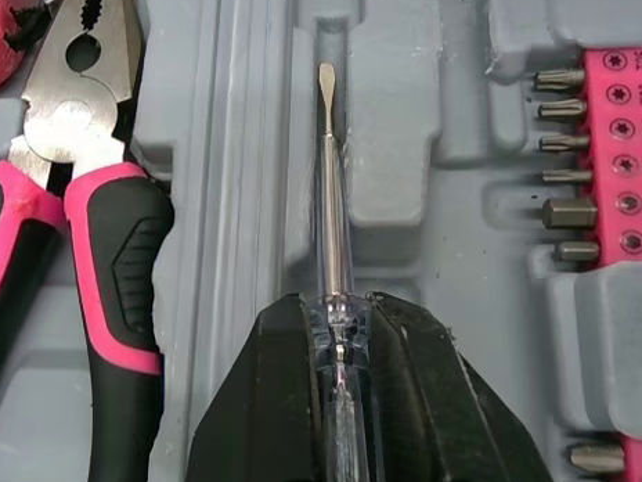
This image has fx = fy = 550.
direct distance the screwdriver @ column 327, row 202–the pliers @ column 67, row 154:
2 inches
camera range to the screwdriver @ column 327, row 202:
4 inches
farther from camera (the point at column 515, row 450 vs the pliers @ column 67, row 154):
the pliers @ column 67, row 154
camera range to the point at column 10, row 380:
4 inches
